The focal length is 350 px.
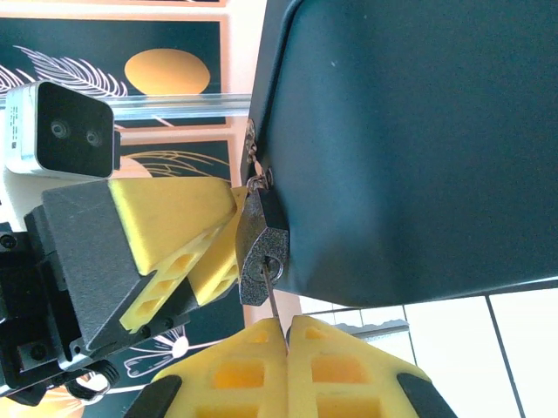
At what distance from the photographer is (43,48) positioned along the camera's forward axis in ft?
2.111

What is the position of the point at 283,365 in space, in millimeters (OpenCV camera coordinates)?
(1, 30, 67)

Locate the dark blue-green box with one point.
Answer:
(409, 131)

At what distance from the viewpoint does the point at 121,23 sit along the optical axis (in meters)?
0.618

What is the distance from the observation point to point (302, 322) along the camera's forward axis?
0.085 metres

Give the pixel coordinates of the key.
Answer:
(274, 306)

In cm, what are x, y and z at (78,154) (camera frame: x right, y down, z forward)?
(-10.0, -2.9, 17.2)

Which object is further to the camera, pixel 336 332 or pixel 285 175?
pixel 285 175

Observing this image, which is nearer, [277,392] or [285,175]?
[277,392]

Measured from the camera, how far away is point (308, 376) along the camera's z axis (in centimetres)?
6.3

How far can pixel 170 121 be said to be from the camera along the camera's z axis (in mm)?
839

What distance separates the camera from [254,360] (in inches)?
2.77

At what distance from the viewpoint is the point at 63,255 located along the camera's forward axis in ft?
0.387

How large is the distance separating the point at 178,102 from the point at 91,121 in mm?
703

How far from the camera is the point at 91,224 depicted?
0.376 ft

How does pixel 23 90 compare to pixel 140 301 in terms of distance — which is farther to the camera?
pixel 23 90

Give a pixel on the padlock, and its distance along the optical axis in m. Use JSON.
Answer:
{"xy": [260, 252], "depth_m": 0.114}

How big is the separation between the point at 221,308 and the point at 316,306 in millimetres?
244

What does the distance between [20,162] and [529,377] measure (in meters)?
0.266
